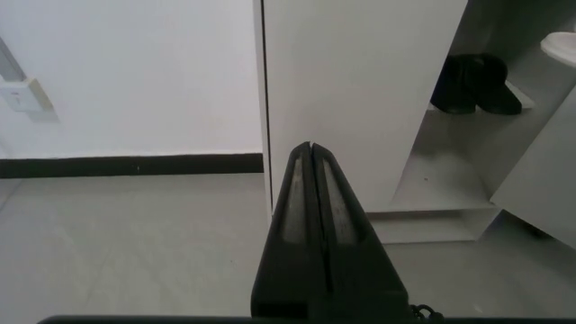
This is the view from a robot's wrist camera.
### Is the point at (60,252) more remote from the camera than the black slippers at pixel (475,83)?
Yep.

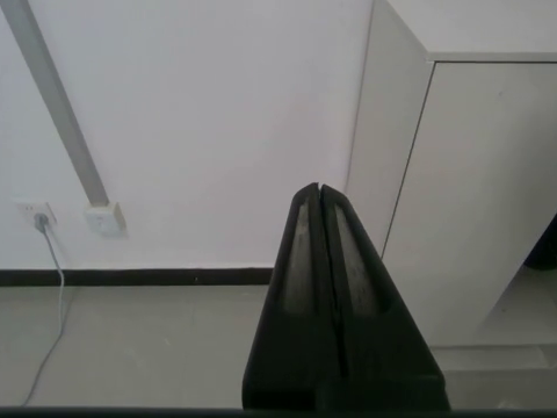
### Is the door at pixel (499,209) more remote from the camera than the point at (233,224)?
Nope.

